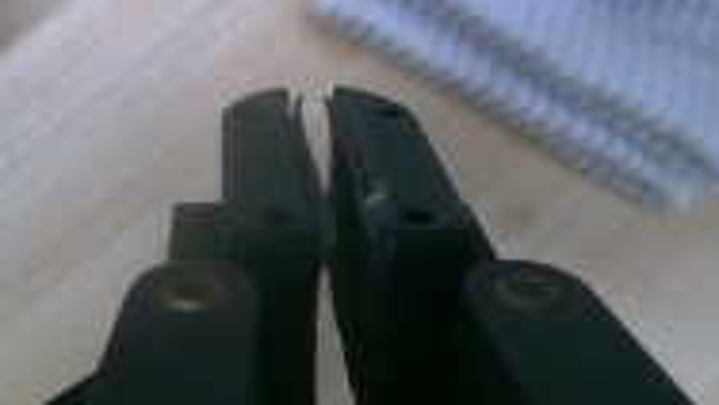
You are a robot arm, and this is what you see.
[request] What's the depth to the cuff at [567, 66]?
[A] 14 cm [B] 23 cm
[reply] A
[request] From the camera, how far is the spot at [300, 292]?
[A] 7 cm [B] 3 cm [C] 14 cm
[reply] A
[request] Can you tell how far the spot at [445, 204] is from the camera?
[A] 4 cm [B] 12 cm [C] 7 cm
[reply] C
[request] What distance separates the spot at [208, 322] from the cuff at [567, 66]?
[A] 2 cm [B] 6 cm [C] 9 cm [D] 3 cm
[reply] C
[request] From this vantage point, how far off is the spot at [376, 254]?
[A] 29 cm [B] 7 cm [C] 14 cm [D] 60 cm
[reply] B
